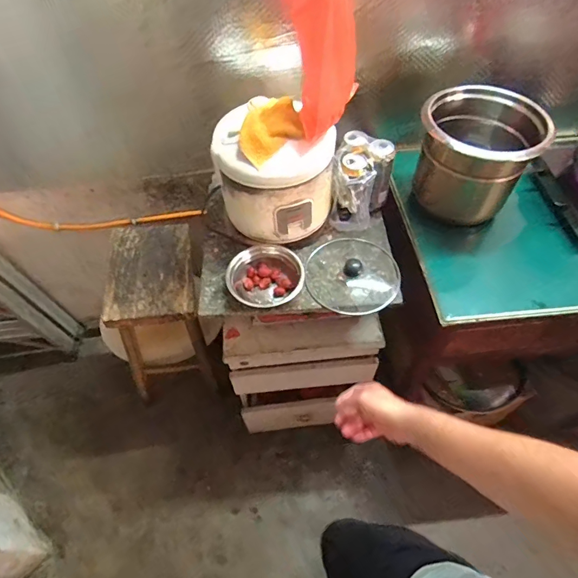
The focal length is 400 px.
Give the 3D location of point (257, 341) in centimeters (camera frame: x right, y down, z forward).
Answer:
(-8.3, 14.2, 106.2)

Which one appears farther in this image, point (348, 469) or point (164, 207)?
point (348, 469)

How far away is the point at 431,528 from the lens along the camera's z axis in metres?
1.401

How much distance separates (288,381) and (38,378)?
1.234 meters

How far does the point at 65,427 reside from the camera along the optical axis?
159.8cm

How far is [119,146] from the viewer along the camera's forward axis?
1198 millimetres

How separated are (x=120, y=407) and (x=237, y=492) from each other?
611mm

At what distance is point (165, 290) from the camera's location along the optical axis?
1088 mm

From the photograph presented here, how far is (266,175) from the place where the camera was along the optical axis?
31.68 inches

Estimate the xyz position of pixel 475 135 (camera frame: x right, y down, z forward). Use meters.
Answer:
(0.485, -0.395, 1.044)

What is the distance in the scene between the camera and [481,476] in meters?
0.467

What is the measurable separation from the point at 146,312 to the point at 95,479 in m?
0.877

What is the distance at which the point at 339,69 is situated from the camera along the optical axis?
0.771 metres

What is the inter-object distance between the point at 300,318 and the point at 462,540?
1.032 m

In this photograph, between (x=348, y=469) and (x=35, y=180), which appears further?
(x=348, y=469)

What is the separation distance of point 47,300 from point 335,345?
1219 mm

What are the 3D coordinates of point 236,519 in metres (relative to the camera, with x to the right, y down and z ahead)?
(-0.178, 0.784, 1.332)

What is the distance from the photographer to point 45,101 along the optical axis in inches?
42.93

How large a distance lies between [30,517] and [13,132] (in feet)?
4.148

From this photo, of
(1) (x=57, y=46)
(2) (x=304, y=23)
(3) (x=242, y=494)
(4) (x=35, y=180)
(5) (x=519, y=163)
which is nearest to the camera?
(2) (x=304, y=23)

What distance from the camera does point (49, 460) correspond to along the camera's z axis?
1528 mm

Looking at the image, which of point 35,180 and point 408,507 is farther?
point 408,507

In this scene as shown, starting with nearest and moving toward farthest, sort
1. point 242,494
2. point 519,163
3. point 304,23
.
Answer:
point 304,23 < point 519,163 < point 242,494
